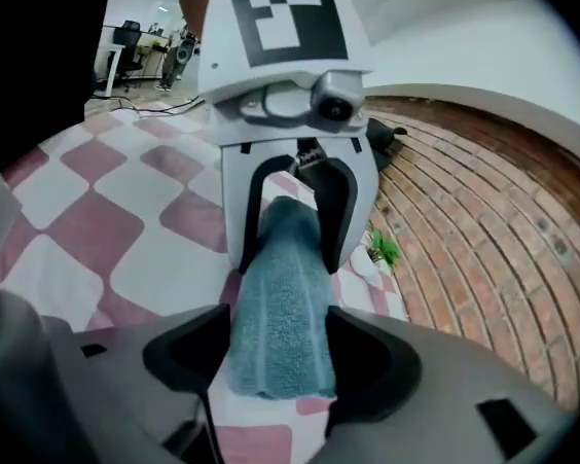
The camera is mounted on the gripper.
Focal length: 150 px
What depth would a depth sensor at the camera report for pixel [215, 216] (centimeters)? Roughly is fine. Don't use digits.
seventeen centimetres
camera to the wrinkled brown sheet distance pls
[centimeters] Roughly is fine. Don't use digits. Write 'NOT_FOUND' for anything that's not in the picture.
NOT_FOUND
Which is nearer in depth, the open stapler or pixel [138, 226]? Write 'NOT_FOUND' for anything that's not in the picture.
NOT_FOUND
